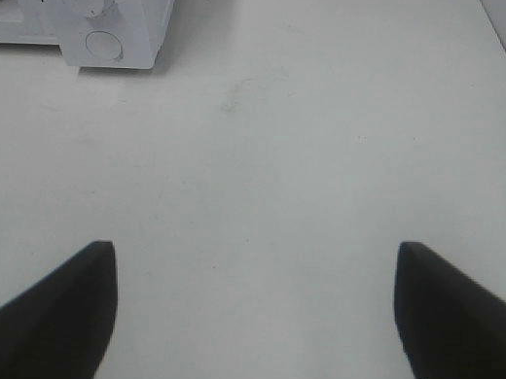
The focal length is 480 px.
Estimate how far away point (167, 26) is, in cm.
60.0
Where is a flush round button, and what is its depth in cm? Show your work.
Pixel: (103, 45)
Endpoints: (86, 45), (121, 45)
Size in the image = 121 - 86 = 35 px
True size ≈ 3.6 cm
Depth = focal length × true size / size in the image = 480 × 3.6 / 35 = 49.4 cm
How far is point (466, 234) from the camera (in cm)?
40.8
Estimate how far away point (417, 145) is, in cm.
47.6
